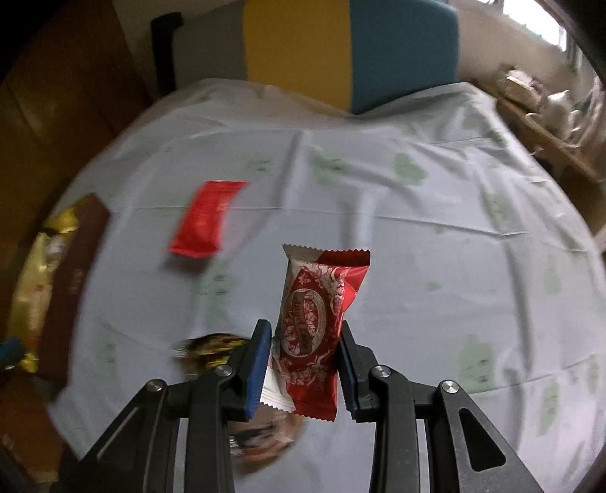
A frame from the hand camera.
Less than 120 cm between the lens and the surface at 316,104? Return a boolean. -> true
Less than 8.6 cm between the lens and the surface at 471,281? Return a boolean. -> false
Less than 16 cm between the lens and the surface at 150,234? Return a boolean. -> false
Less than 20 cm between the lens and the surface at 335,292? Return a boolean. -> true
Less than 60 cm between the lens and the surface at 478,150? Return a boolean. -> true
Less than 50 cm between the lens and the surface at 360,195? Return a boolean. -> true
